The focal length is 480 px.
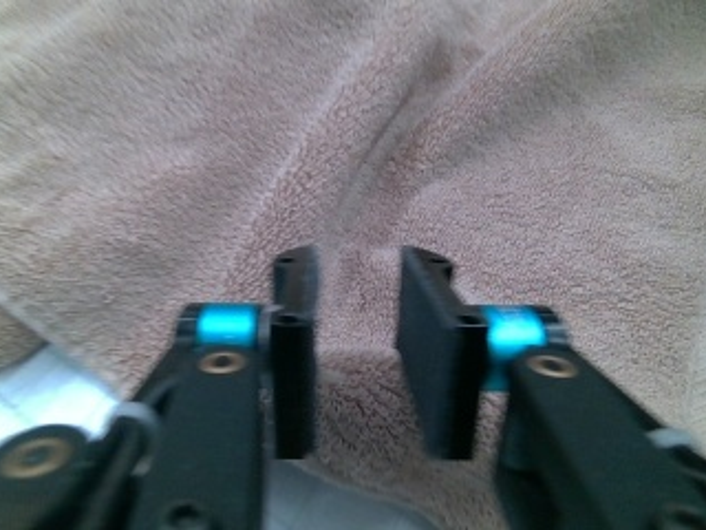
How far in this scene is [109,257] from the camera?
14.5cm

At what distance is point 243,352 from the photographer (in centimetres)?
7.3

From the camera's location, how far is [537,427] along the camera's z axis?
65mm

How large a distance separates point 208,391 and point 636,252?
161 millimetres

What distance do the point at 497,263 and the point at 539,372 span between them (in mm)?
96

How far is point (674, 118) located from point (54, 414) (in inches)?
10.15

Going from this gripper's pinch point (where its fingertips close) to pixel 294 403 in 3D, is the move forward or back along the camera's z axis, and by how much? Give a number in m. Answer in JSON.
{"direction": "back", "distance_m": 0.034}

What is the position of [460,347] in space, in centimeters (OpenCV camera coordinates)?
(1.7, 1.4, 8.0)

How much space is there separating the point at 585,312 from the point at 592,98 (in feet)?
0.353

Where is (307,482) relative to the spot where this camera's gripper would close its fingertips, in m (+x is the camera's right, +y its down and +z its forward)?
(-0.011, 0.049, 0.009)

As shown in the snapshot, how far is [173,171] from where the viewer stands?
0.167 meters

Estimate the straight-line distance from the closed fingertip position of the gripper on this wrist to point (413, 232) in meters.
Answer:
0.064

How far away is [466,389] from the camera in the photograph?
8.1cm

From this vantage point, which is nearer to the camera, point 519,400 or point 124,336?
point 519,400

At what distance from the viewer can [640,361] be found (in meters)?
0.141

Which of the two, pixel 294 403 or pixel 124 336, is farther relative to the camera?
pixel 124 336

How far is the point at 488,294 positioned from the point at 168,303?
103 mm

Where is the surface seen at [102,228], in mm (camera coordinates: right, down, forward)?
(-82, -12, 150)

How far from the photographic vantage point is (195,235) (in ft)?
0.524

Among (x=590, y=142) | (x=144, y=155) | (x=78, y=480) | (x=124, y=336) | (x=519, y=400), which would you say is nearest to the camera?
(x=78, y=480)

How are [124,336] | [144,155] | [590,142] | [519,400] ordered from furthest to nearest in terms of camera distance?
[590,142]
[144,155]
[124,336]
[519,400]

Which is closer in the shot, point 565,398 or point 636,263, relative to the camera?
point 565,398

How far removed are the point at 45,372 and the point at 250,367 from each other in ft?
0.394

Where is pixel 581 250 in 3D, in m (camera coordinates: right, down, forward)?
(0.078, -0.005, 0.171)

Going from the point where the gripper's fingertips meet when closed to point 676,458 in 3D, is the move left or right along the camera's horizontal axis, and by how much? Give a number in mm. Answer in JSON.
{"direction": "right", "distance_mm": 40}

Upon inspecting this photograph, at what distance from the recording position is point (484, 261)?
0.545 feet

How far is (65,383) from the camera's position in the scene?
0.147m
